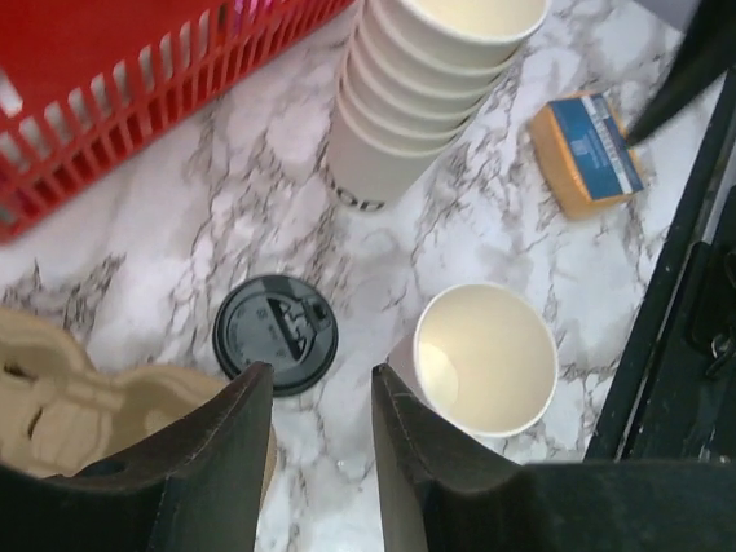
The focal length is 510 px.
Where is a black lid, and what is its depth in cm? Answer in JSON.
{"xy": [274, 321], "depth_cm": 35.7}
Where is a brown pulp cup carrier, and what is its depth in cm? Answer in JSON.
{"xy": [16, 392], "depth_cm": 30.4}
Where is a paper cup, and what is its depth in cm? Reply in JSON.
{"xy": [475, 39], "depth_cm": 22.4}
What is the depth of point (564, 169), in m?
0.438
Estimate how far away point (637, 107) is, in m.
0.515
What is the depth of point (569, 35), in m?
0.523
